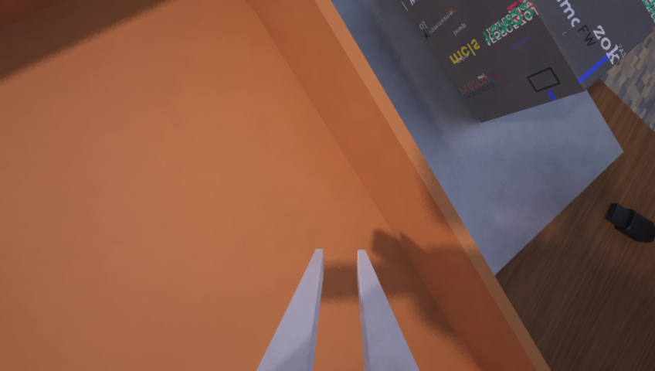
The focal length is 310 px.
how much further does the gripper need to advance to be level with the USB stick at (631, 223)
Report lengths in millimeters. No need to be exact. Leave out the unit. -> 91
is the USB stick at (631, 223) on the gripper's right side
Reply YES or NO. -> YES
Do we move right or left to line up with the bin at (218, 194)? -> left
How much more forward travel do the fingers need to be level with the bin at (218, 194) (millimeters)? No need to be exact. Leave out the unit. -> 38
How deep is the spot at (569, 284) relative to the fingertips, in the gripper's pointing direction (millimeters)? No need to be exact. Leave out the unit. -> 80
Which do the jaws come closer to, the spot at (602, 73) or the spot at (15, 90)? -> spot at (602, 73)
